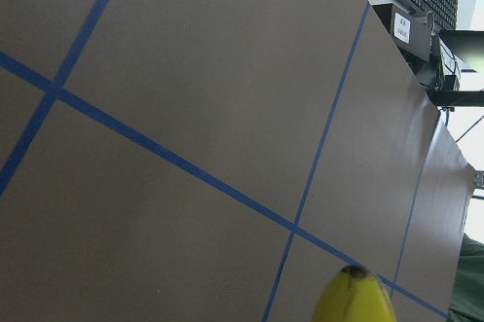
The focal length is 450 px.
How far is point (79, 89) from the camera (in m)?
0.384
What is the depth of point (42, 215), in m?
0.365
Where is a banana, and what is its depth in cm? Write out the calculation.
Position in the image: (354, 305)
Edge pixels: (318, 300), (390, 300)
Span in pixels = 390 − 318 = 72 px
True span ≈ 3.0 cm
Depth = focal length × true span / span in pixels = 450 × 3.0 / 72 = 18.8 cm
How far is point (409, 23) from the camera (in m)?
0.995
